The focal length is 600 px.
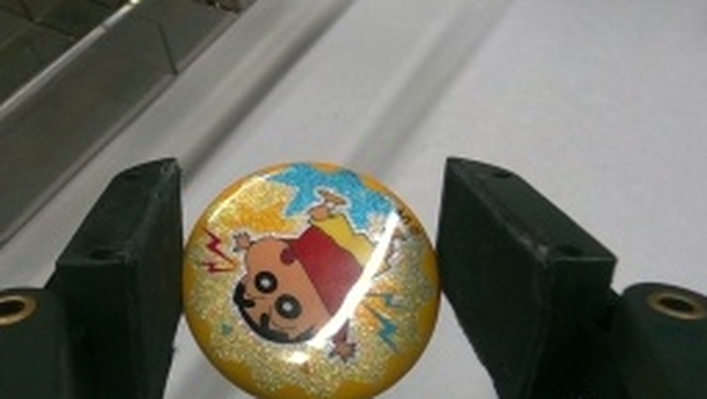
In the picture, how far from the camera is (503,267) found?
0.297 ft

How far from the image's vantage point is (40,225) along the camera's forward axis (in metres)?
0.226

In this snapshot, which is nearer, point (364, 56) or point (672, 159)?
point (672, 159)

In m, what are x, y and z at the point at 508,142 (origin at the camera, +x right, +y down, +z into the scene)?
(0.057, -0.021, 0.235)

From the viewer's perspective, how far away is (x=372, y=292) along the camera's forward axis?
10.0 centimetres

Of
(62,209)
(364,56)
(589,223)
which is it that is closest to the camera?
(589,223)

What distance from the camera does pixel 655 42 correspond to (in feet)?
0.867

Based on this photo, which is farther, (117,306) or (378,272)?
(378,272)

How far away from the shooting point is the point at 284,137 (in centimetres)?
24.7

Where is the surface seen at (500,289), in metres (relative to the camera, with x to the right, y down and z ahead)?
(0.021, 0.013, 0.091)

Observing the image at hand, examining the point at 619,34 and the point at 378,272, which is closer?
the point at 378,272

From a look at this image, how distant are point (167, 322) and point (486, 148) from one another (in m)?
0.168

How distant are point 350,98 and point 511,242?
179mm

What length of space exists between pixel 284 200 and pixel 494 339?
0.041 metres

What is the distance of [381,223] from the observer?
0.105m

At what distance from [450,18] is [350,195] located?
20.5 centimetres

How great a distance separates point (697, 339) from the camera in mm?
73

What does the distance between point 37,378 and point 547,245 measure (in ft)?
0.212

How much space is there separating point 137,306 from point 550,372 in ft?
0.185

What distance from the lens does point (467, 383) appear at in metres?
0.175

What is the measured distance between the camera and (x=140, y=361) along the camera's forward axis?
0.076m

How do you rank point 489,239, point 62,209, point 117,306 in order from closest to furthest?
1. point 117,306
2. point 489,239
3. point 62,209

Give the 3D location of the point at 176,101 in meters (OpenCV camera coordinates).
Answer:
(-0.081, -0.045, 0.269)
